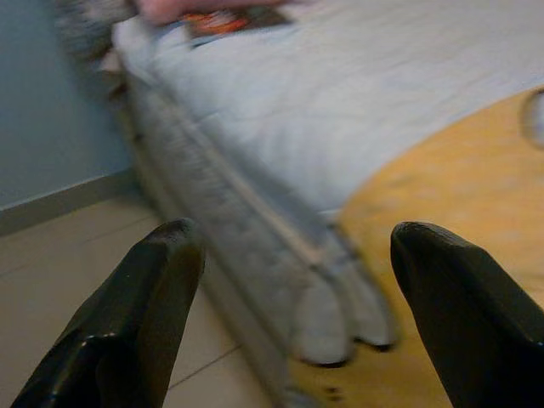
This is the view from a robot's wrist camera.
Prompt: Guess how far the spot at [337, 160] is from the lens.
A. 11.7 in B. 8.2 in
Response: A. 11.7 in

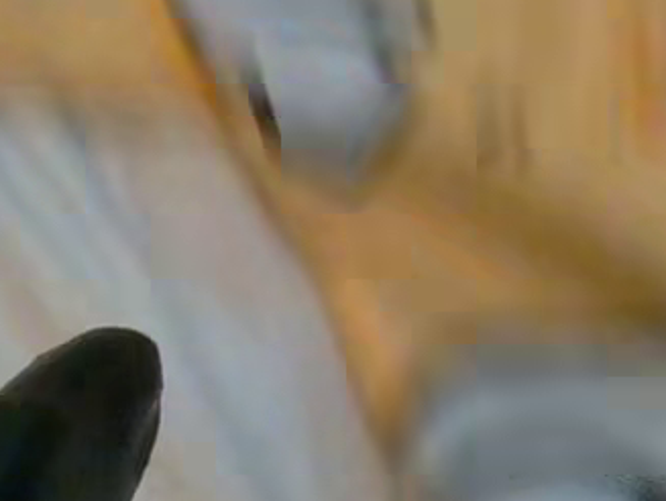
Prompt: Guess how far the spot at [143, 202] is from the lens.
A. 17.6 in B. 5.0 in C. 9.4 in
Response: C. 9.4 in

